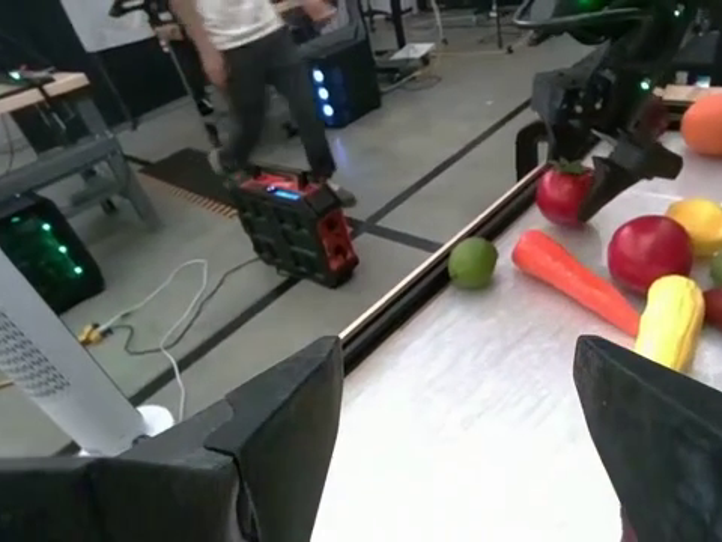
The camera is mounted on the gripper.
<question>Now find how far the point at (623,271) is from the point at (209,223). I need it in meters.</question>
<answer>2.527</answer>
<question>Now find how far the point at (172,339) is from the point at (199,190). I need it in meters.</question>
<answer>1.393</answer>
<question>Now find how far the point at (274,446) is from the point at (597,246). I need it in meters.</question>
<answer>0.487</answer>
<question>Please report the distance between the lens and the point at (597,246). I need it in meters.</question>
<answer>0.480</answer>
